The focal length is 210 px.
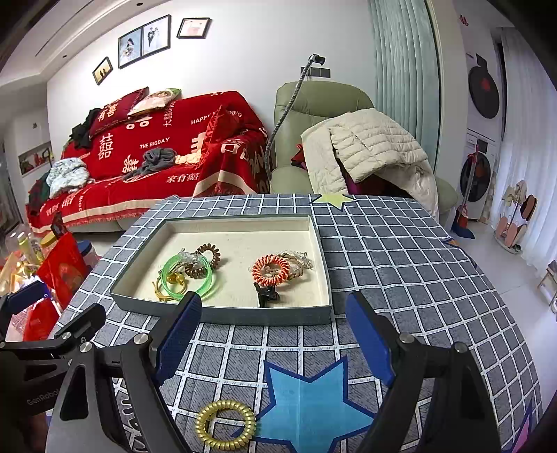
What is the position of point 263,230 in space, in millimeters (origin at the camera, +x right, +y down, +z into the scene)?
(-16, -15, 400)

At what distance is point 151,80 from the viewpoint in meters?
1.41

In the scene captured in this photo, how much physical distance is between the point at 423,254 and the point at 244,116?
155.5 centimetres

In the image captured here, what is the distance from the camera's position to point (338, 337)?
213 millimetres

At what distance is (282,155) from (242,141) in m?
0.24

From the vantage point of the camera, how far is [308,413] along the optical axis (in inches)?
5.66

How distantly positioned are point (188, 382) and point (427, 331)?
280mm

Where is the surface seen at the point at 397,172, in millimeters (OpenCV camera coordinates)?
(472, -248, 686)

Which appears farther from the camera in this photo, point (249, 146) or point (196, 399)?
point (249, 146)

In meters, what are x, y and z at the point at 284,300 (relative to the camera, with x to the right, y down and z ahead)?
(0.016, 0.078, 0.261)

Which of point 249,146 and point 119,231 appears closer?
point 249,146

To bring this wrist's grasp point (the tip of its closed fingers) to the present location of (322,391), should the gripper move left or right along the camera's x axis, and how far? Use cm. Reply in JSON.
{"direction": "right", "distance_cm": 4.6}

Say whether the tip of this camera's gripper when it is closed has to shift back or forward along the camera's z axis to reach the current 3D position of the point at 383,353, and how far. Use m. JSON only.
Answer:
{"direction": "back", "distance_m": 0.064}

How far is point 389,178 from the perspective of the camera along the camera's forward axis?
695 mm

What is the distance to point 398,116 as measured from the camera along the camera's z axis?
45.20 inches

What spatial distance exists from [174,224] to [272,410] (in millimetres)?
370

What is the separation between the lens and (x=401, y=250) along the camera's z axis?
33.5 centimetres

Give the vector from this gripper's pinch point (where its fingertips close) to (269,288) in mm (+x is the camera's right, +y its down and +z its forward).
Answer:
(-5, 25, 130)

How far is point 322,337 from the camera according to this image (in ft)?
0.70

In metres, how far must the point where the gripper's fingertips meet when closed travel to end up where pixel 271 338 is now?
0.12

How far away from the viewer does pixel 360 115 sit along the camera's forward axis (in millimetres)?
775

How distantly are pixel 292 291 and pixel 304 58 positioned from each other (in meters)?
1.92

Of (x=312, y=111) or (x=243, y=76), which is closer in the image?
(x=312, y=111)

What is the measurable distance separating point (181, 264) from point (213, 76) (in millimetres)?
1875

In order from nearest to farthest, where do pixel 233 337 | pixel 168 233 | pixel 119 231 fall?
1. pixel 233 337
2. pixel 168 233
3. pixel 119 231

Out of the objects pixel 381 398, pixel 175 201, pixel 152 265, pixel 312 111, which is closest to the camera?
pixel 381 398

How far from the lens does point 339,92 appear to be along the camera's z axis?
115.2cm
